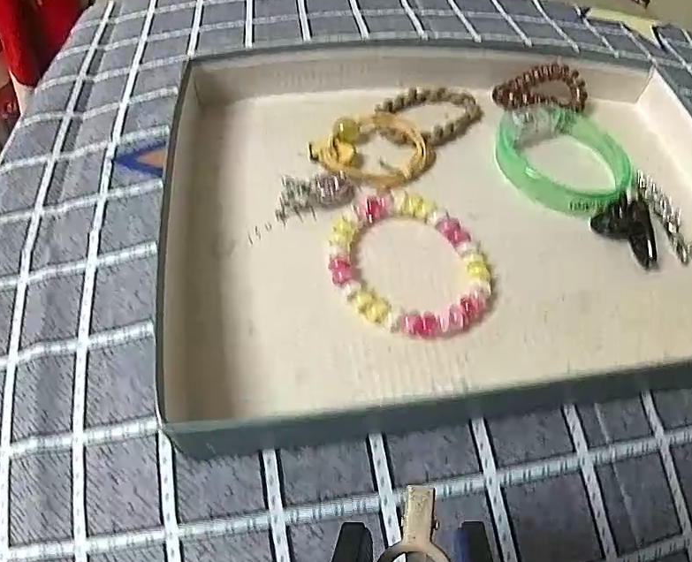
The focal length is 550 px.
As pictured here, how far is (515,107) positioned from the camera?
0.987 feet

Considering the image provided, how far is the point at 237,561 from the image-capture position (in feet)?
0.549

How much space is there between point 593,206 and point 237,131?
188 millimetres

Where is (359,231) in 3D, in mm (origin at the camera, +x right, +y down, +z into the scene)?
(6, -23, 245)

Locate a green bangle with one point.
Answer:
[559, 167]

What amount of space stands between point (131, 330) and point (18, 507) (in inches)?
3.51

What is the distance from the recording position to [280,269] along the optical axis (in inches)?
9.18

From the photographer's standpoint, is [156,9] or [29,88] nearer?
[156,9]

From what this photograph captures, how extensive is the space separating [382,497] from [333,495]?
0.057ft

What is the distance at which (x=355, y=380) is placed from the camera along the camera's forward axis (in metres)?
0.205

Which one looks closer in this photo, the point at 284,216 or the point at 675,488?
the point at 675,488

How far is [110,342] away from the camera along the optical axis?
0.720 ft

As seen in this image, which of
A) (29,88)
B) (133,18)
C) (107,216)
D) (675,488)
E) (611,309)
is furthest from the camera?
(29,88)

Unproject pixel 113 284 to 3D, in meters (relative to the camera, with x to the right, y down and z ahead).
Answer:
(-0.107, -0.002, 0.237)

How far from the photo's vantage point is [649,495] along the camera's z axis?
18.0 cm

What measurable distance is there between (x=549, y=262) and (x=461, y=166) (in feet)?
0.228

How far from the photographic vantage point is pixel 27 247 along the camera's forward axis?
25.0cm

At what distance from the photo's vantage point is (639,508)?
0.177 meters
